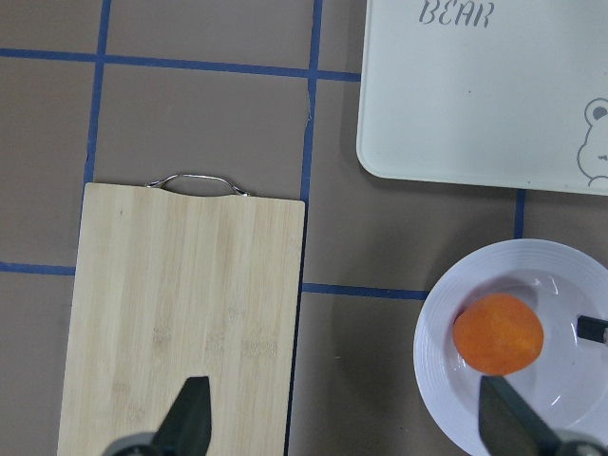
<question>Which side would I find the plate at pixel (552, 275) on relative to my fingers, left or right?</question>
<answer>Right.</answer>
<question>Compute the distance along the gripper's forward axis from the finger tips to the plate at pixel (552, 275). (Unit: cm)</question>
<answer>30.0 cm.</answer>
